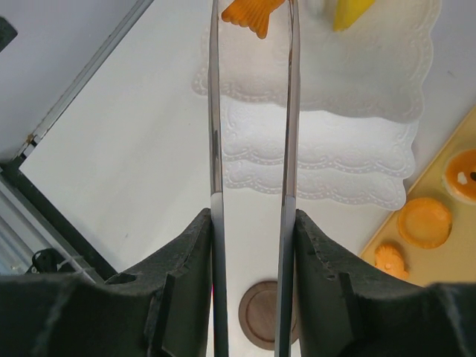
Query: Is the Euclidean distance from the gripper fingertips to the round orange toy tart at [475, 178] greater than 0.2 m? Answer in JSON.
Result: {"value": true}
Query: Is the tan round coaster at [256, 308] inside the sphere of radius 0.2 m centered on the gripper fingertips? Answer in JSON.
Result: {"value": false}
